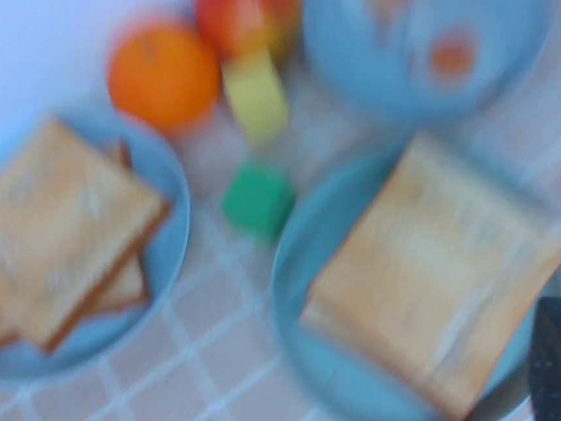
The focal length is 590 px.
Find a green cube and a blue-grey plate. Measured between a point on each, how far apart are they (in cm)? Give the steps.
Green cube: at (258, 198), depth ≈ 35.7 cm
Blue-grey plate: at (168, 168), depth ≈ 39.7 cm
Offset in the image plane ≈ 7.0 cm
Depth offset = 39.7 − 35.7 = 4.0 cm
Straight-line distance = √(offset in the image plane² + depth offset²) = √(7.0² + 4.0²) = 8.1 cm
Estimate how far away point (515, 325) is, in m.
0.313
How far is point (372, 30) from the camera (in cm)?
43.3
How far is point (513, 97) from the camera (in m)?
0.421
